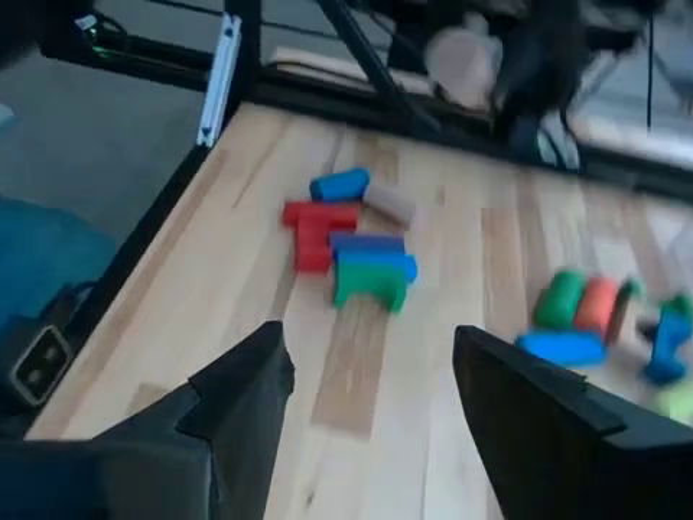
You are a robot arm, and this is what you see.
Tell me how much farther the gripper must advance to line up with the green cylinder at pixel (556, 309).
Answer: ~284 millimeters
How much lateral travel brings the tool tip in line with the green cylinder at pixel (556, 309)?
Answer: 191 millimeters to the right
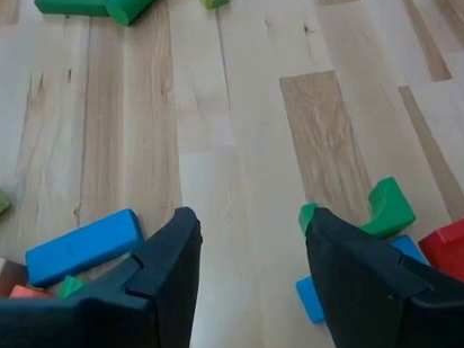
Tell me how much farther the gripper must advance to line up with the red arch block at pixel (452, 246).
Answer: ~84 millimeters
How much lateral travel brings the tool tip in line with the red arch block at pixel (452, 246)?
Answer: 124 millimeters to the right
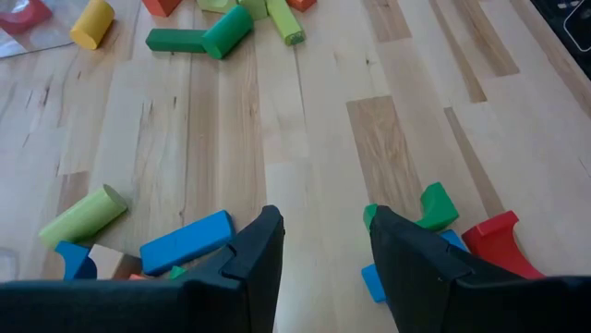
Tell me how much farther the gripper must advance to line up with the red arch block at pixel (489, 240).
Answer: ~85 millimeters
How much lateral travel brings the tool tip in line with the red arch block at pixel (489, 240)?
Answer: 126 millimeters to the right
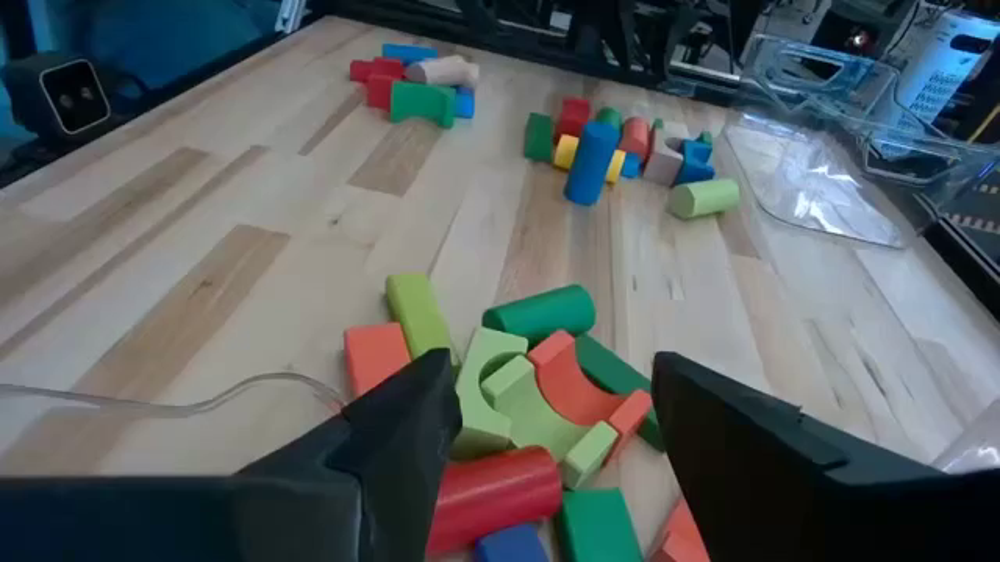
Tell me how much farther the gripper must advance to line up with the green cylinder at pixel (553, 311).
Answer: ~165 millimeters
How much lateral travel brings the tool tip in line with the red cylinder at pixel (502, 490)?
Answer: 14 millimeters to the left
